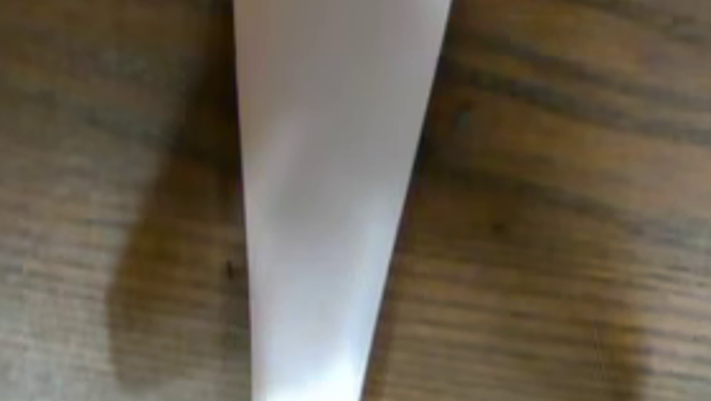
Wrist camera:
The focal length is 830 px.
how far away is the white utensil @ (346,112) from the camera in this shot
Use mm. Leave out the unit.

86

Estimate the distance that separates the white utensil @ (346,112) and pixel (1,277). Use mm. Leave out the unit.

50

What's the straight distance from pixel (8,255) over to pixel (140,120) (mm)? Leave out the unit.

26

Range to pixel (8,255) (mm)? Leave out the unit.

101

Find the depth of pixel (1,277). Use mm. Leave out the unit.

102

Pixel (359,249) is how far from the camera (mm)? Leave out the unit.

92

